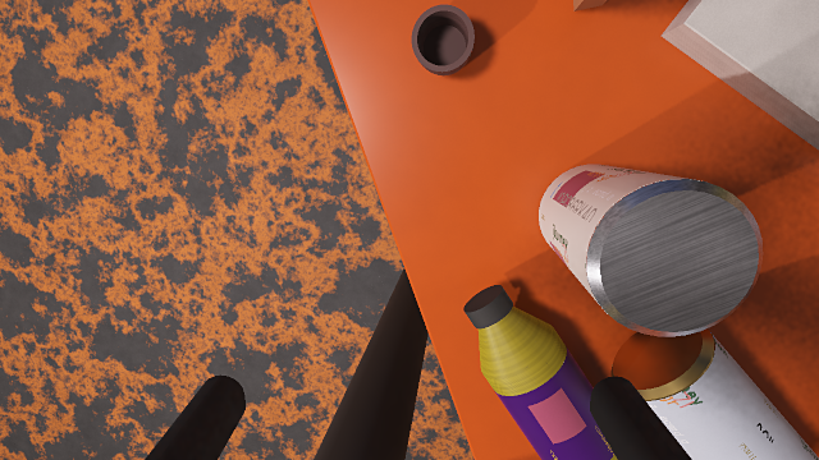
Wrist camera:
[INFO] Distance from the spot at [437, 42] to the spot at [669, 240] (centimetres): 19
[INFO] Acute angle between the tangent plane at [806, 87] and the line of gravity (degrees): 90
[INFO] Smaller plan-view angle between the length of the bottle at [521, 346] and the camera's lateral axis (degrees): 56
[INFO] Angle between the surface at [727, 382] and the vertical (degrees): 54
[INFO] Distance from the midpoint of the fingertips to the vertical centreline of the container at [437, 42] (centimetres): 12
